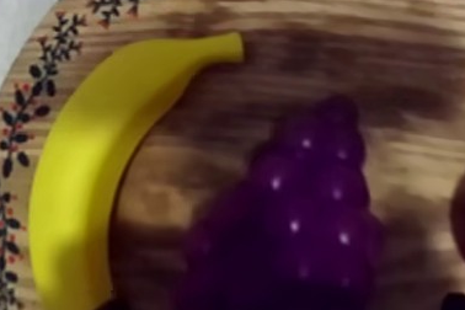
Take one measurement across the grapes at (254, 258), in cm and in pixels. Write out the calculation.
Real span ~ 6.1 cm
Endpoints: (186, 247), (373, 279)
Span in pixels = sqrt((373 - 186)**2 + (279 - 247)**2) = 190 px
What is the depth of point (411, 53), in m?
0.178
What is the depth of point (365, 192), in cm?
15.1
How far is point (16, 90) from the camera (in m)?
0.179
